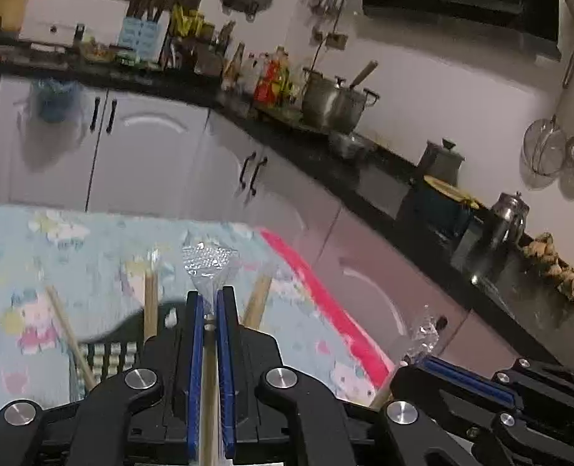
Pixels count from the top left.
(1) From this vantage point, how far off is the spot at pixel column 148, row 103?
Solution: 130 centimeters
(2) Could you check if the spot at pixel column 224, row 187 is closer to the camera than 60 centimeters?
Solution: No
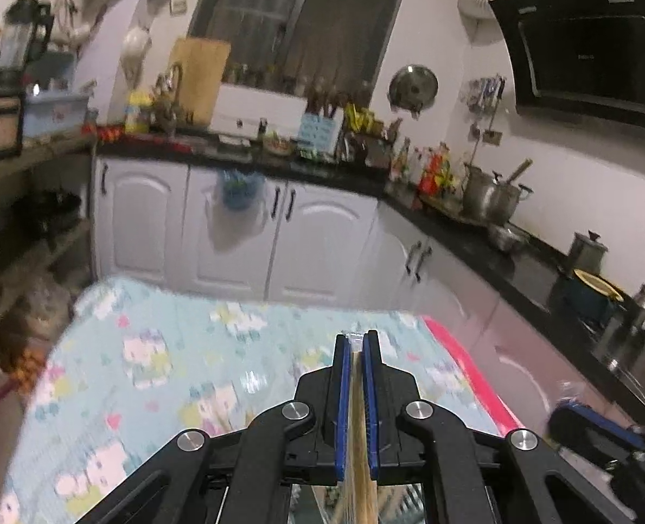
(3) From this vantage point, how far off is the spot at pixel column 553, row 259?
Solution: 108 centimeters
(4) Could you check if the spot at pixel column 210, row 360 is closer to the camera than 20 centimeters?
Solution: No
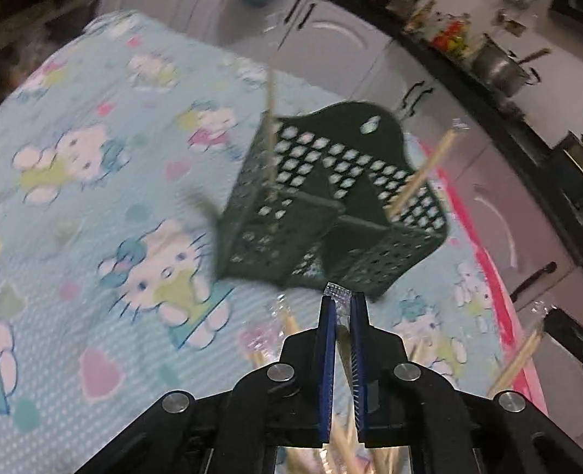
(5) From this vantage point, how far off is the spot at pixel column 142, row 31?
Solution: 48 centimeters
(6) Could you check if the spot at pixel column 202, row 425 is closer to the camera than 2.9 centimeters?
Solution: No
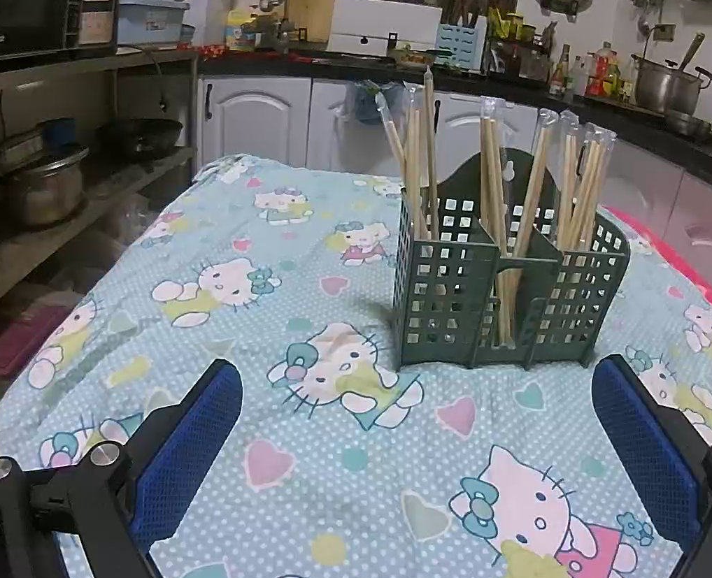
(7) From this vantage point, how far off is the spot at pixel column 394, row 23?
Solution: 169 centimeters
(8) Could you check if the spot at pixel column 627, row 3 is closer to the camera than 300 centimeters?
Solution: Yes
